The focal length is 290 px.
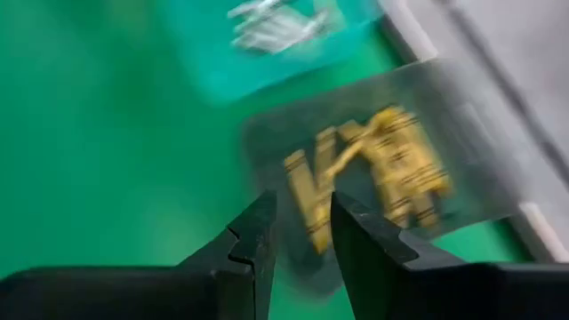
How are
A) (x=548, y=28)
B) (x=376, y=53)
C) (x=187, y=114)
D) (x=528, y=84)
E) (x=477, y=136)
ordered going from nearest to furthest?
1. (x=477, y=136)
2. (x=187, y=114)
3. (x=376, y=53)
4. (x=528, y=84)
5. (x=548, y=28)

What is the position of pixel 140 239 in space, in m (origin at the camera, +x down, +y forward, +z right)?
(0.074, 0.261, -0.129)

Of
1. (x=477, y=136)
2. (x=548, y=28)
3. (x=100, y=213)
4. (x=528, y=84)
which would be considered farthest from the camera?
(x=548, y=28)

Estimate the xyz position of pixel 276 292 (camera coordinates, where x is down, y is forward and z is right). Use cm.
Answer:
(12.0, 25.6, -0.6)

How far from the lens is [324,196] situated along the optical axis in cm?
27.6

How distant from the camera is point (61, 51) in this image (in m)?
0.313

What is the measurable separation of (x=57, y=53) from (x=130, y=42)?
7.7cm

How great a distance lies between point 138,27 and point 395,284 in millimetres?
373

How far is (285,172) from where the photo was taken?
0.285 metres

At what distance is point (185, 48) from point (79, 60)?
11.3 cm

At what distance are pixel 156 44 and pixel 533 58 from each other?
1.863m

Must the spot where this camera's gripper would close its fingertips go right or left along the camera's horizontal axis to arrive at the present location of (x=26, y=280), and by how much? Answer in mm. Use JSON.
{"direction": "left", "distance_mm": 40}

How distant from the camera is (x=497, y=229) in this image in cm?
28.7

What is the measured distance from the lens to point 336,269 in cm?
26.2

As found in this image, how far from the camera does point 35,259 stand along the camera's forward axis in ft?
0.817

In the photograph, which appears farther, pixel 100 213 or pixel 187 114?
pixel 187 114

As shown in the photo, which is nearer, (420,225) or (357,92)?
(357,92)

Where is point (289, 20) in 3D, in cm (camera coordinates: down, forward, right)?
(-16.3, 33.9, 0.8)

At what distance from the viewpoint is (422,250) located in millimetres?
64

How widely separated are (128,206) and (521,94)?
1.747m

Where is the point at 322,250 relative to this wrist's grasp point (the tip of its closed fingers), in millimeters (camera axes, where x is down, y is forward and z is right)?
(66, 155, 26)

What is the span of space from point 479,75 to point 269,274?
1.701 m

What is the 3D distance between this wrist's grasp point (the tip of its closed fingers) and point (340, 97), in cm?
15.7

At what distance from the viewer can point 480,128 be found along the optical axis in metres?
0.235

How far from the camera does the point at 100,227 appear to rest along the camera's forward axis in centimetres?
26.1

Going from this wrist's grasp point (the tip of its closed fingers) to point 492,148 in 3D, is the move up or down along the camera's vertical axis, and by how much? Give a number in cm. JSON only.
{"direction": "up", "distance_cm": 2.7}

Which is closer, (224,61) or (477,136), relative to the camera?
(477,136)
